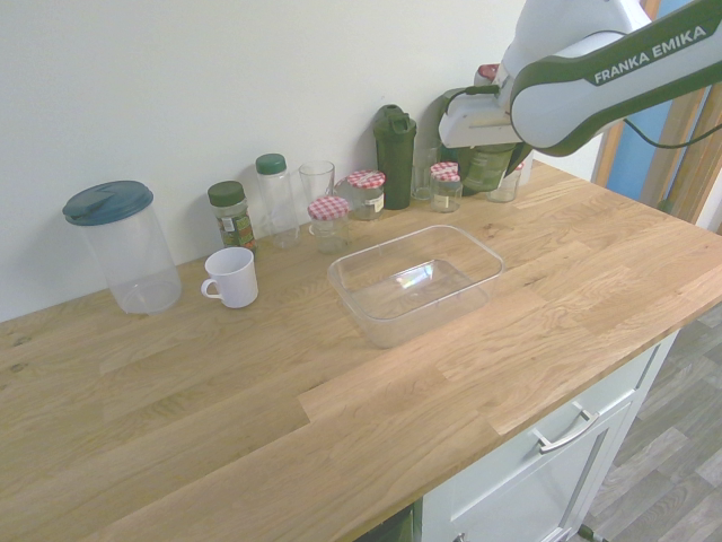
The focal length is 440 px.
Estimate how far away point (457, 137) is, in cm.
63.5
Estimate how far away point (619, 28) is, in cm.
44.7
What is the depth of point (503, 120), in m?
0.62
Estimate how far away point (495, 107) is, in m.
0.60
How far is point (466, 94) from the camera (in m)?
0.58
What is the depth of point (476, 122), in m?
0.62
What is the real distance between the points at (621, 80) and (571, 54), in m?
0.07
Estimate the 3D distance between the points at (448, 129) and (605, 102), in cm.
25.4
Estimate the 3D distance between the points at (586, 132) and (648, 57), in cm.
8.3
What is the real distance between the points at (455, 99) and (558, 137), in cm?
18.9
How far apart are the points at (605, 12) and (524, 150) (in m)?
0.26
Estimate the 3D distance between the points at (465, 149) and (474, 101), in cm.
10.0
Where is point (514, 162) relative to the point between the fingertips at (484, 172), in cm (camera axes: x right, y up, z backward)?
4.1, 1.0, 3.1
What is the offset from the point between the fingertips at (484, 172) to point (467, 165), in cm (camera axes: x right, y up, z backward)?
-3.9, 0.1, 4.4
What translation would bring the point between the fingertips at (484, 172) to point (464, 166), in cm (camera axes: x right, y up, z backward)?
-4.5, 0.0, 4.3
